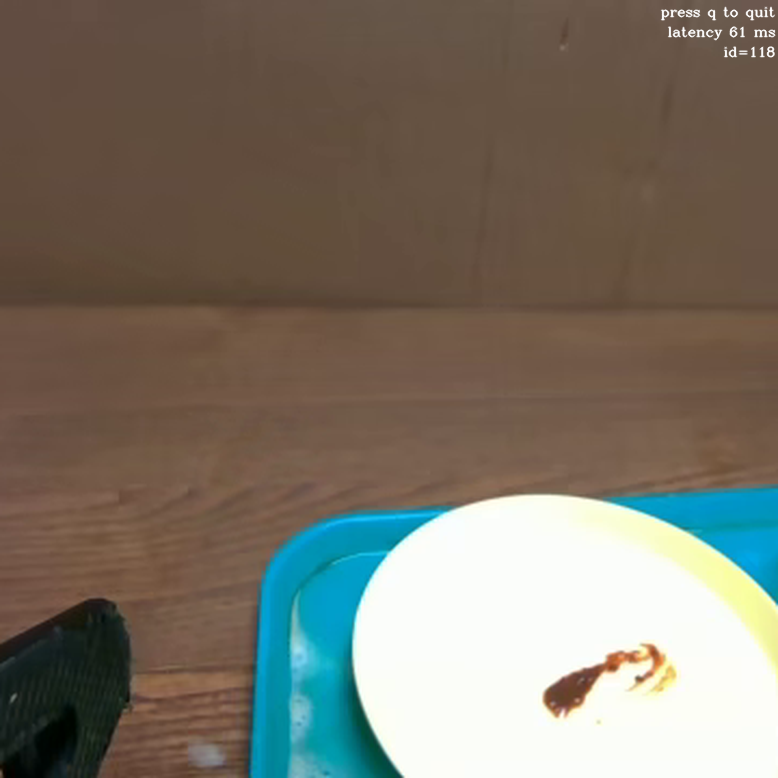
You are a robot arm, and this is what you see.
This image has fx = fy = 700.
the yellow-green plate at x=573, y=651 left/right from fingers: Right by 5 cm.
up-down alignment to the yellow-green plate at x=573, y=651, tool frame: Down by 16 cm.
